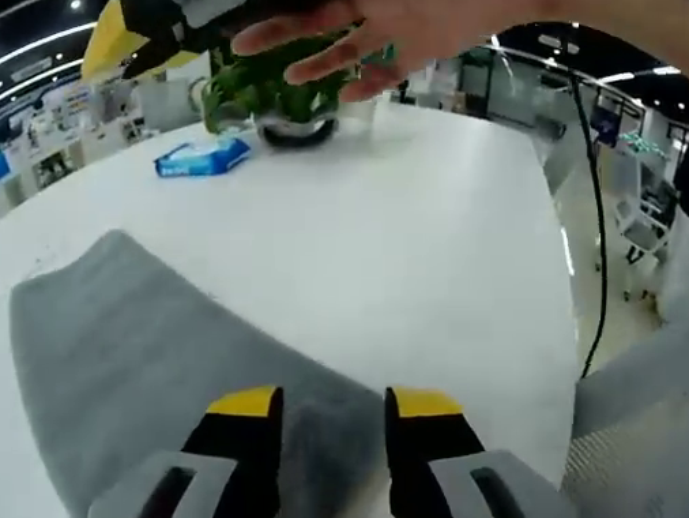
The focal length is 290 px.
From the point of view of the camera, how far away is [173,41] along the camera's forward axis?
96 mm

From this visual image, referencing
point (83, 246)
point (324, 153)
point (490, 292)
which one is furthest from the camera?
point (324, 153)

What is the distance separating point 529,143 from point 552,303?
0.99 m

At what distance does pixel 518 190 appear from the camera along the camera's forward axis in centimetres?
45.1

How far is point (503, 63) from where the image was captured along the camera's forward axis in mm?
4841

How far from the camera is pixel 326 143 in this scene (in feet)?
1.94

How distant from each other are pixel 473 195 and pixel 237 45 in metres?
0.40

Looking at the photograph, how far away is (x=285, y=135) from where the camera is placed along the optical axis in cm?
53.7

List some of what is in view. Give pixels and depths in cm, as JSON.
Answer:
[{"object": "towel", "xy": [140, 346], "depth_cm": 16.7}]

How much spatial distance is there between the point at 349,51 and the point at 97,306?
28.2cm

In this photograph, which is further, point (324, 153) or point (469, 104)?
point (469, 104)

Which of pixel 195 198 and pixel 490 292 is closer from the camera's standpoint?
pixel 490 292

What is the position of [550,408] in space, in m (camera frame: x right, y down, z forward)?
(0.144, 0.100, 0.140)

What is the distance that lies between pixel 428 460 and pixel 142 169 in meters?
0.69

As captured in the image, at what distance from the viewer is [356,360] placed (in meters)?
0.18

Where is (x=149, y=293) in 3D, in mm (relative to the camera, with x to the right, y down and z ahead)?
(-172, 30, 212)

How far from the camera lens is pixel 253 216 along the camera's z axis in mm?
328

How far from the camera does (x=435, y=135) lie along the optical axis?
74.0 centimetres
